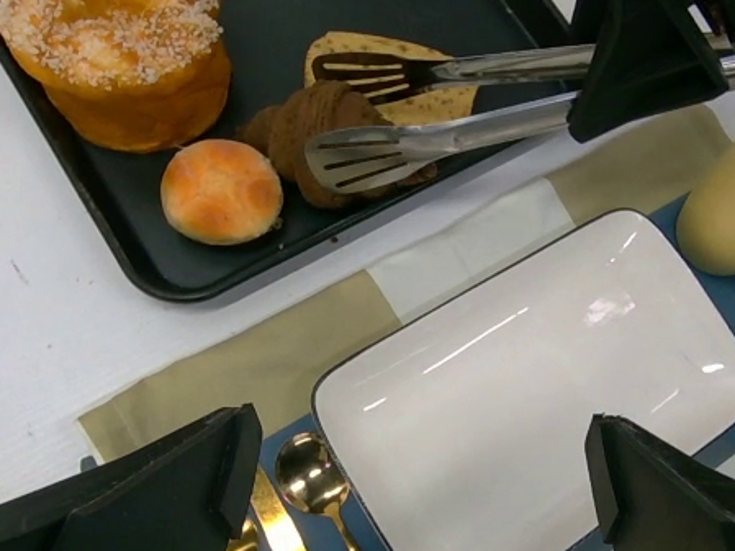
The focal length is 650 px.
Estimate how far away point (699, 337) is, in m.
0.403
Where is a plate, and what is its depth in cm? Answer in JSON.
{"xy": [454, 424], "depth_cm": 36.6}
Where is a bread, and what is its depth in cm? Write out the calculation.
Position in the image: (221, 187)
Endpoints: (161, 192), (282, 192)
Size in the image = 282 - 161 = 121 px
Real size: about 6.7 cm
Distance = focal length * real size / size in the image = 650 * 6.7 / 121 = 36.0 cm
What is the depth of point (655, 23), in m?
0.275
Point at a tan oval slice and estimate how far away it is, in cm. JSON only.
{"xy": [439, 105], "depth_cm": 41.5}
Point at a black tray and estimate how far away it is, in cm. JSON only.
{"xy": [457, 5], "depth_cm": 46.8}
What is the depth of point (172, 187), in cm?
36.1
